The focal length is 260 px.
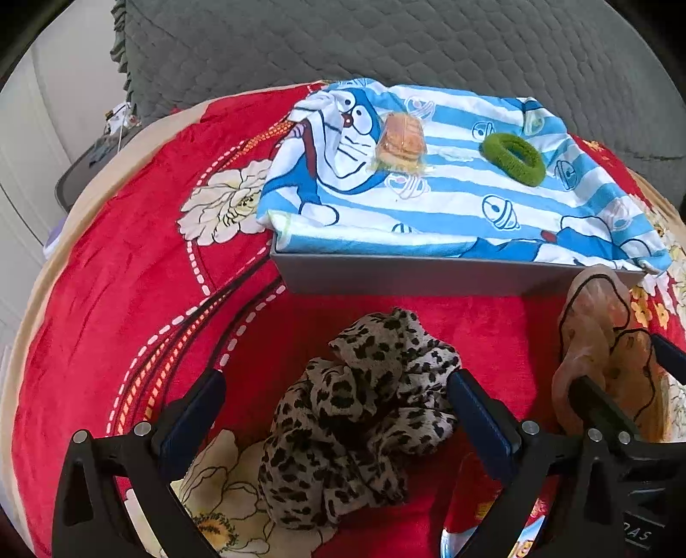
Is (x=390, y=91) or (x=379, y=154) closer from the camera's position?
(x=379, y=154)

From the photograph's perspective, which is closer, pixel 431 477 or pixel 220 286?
pixel 431 477

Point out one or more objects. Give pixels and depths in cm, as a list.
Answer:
- green scrunchie (512, 158): 19.8 cm
- leopard-print scrunchie (360, 412): 9.1 cm
- snack (401, 142): 19.5 cm

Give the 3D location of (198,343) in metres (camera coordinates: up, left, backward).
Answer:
(-0.027, 0.077, -0.129)

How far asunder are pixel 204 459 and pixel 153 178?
0.901ft

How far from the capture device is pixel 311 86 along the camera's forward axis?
319mm

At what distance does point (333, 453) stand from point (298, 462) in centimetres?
1.4

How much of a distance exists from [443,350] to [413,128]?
208 mm

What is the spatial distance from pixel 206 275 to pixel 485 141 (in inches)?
11.64

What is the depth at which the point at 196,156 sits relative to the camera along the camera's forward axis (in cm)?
22.8

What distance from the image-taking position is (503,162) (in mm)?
206

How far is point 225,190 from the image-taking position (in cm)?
18.8

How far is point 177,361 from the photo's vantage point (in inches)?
4.77

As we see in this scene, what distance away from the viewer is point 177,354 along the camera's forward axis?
12.3cm

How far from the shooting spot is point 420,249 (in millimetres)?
125

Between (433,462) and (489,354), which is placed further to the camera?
(489,354)

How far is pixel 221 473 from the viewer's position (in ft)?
0.322

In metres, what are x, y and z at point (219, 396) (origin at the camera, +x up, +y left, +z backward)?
(-0.042, 0.049, -0.095)
